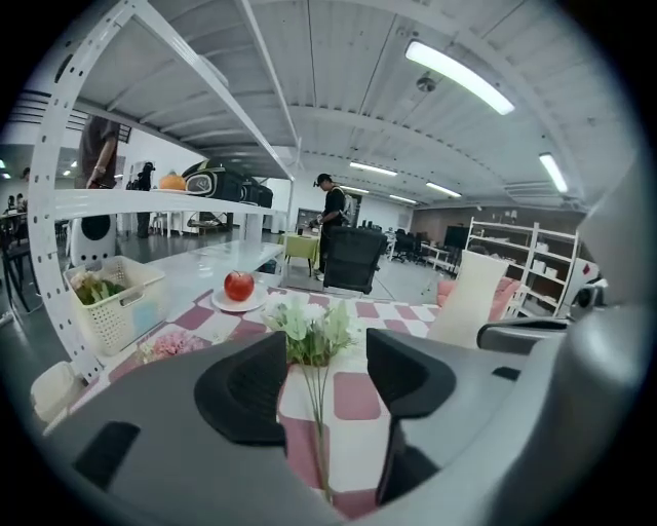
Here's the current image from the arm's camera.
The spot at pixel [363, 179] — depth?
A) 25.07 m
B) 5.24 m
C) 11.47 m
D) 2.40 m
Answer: B
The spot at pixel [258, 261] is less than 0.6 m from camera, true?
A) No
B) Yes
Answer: A
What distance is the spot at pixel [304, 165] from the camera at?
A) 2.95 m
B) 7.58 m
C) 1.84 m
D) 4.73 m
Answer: D
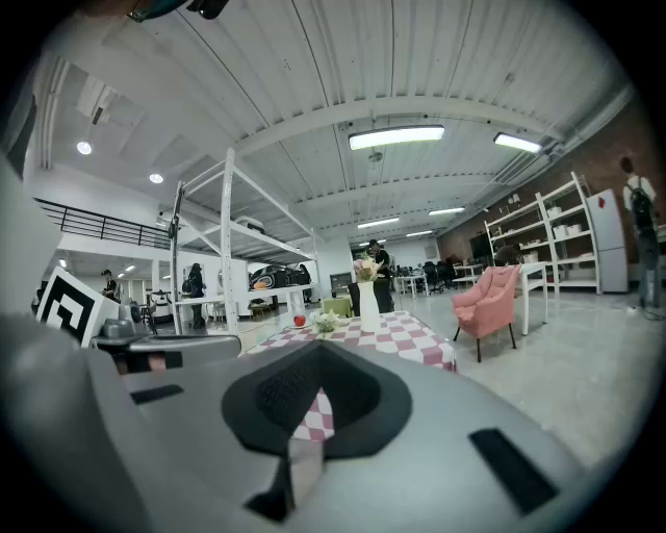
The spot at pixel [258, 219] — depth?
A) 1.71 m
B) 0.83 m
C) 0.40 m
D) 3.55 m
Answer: A
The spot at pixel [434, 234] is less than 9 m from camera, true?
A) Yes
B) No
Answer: A
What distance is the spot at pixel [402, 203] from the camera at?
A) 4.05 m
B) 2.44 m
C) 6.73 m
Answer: A
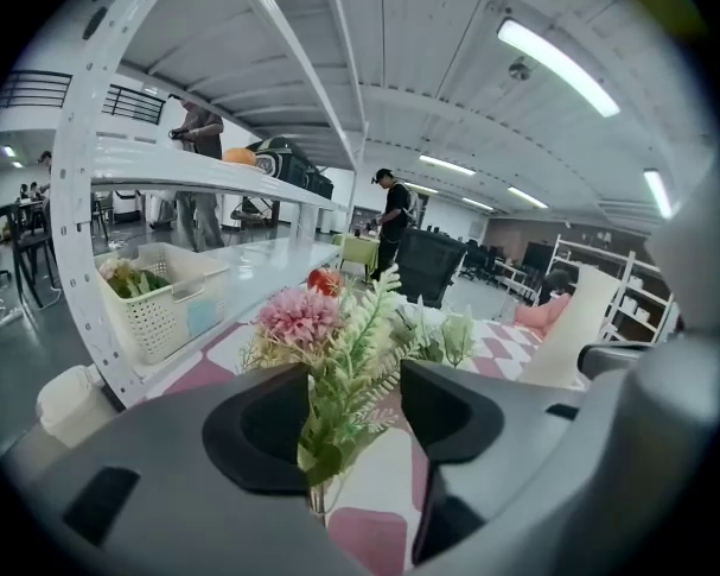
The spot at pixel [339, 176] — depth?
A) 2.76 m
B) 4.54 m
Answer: B
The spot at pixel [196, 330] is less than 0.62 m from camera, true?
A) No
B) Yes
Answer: B
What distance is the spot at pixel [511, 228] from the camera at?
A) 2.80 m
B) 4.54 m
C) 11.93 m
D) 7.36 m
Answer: B
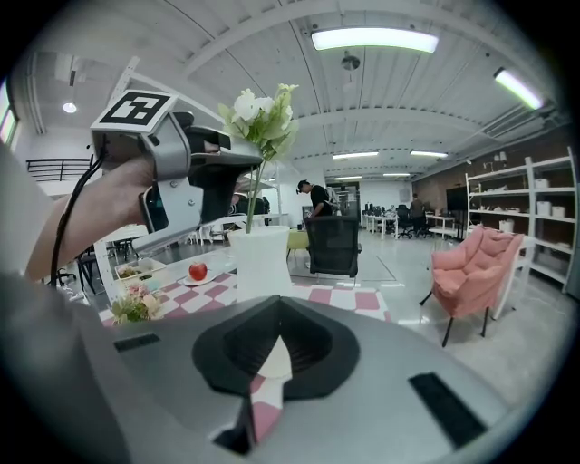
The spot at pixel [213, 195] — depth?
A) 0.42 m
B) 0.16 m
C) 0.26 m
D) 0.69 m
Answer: B
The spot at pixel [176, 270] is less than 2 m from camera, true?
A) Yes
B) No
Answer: A
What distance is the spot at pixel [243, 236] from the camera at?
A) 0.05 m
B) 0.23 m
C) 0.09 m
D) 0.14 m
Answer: D
